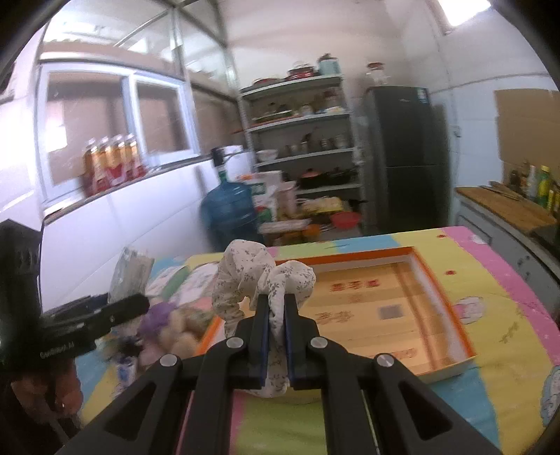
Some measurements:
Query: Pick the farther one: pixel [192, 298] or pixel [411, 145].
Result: Pixel [411, 145].
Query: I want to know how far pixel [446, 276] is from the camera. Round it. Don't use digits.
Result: Twenty-seven centimetres.
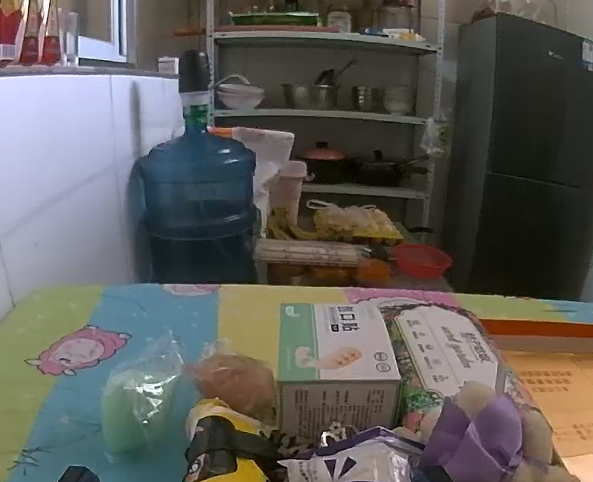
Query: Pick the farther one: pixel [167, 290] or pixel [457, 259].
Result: Pixel [457, 259].
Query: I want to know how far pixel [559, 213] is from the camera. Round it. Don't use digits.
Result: One hundred ninety-two centimetres.
